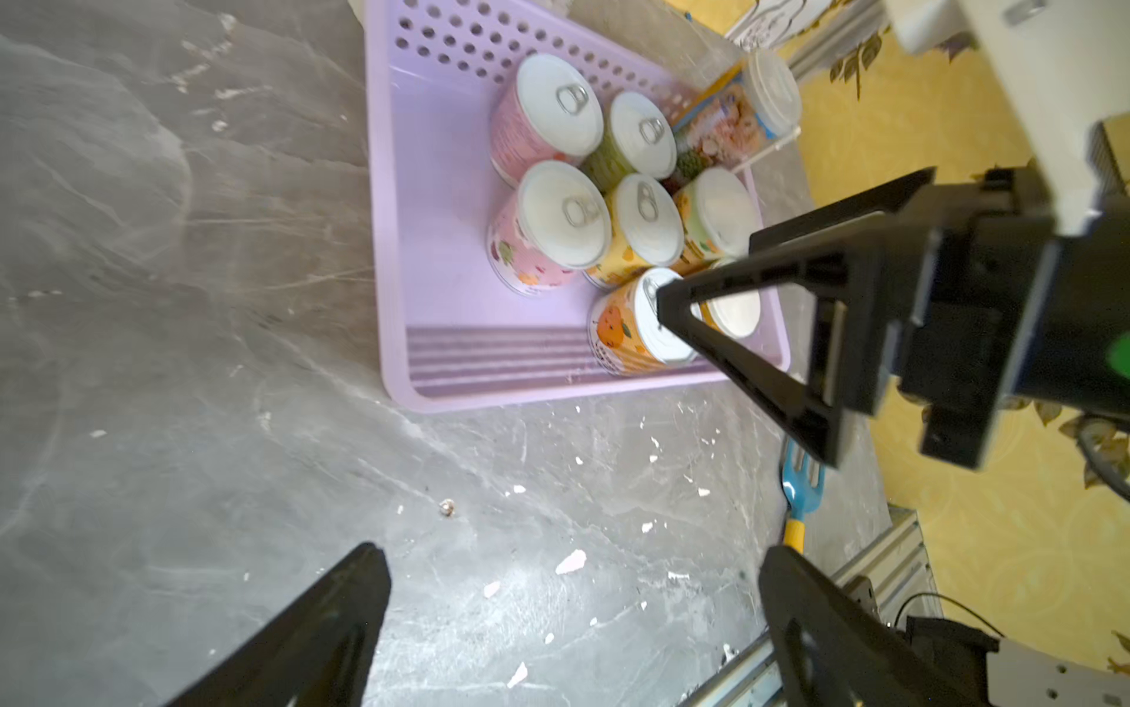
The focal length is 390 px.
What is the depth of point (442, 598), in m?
0.24
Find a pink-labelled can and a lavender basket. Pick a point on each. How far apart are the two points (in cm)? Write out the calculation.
Pink-labelled can: pixel (547, 121), depth ~ 29.1 cm
Lavender basket: pixel (477, 347), depth ~ 28.8 cm
Gap across the image ~ 16.4 cm
Depth gap = 29.1 - 28.8 = 0.3 cm
Distance = sqrt(gap across the image**2 + depth gap**2) = sqrt(16.4**2 + 0.3**2) = 16.4 cm
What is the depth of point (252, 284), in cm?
22.3
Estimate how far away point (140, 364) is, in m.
0.19
